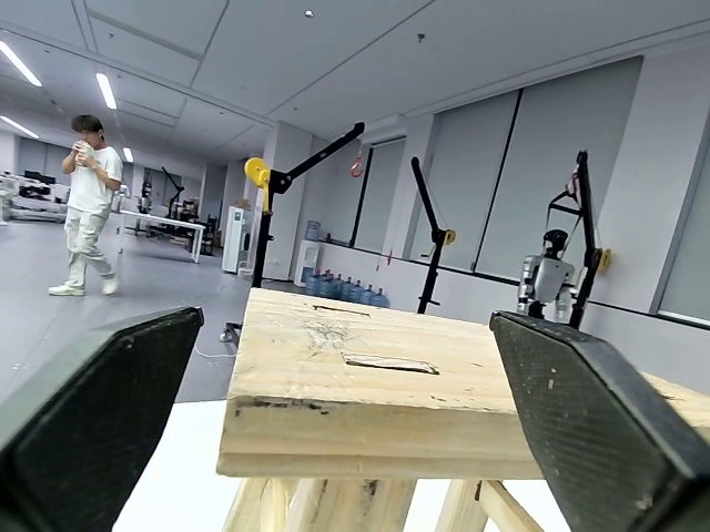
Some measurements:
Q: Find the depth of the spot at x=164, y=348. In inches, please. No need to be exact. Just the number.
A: 3
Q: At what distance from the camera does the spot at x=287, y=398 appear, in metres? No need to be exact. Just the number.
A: 0.10
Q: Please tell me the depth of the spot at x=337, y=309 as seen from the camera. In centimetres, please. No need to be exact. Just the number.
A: 22
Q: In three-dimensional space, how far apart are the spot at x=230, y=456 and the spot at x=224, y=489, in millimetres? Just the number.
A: 310
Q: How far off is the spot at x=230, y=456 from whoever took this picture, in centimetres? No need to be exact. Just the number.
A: 10
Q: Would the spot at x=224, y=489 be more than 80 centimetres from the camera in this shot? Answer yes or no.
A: no
